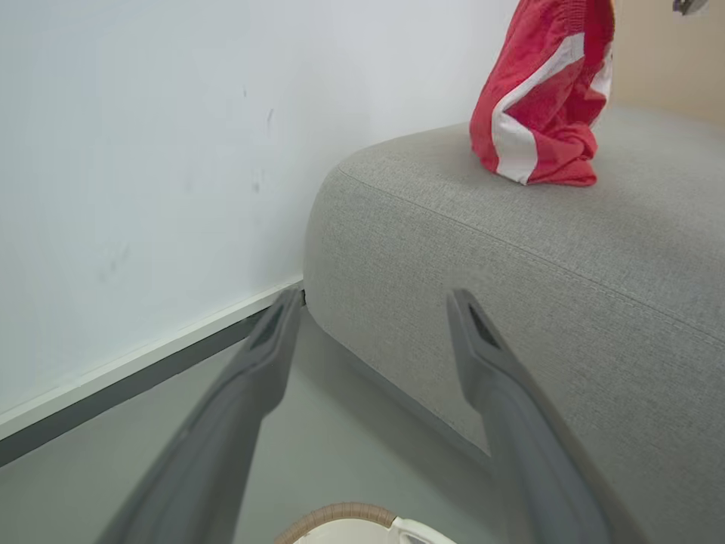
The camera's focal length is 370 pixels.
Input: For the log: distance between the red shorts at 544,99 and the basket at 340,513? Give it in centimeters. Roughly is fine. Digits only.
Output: 40
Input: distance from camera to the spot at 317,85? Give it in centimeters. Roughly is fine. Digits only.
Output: 53
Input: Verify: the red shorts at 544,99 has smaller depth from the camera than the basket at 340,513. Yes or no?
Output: no
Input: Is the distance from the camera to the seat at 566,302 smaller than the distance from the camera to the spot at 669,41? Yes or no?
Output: yes
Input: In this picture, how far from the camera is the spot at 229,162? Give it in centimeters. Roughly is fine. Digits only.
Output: 48
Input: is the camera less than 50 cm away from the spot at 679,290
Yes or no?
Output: yes
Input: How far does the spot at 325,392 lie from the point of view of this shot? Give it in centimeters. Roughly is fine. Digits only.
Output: 54
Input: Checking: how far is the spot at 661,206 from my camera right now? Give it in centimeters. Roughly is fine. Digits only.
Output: 33
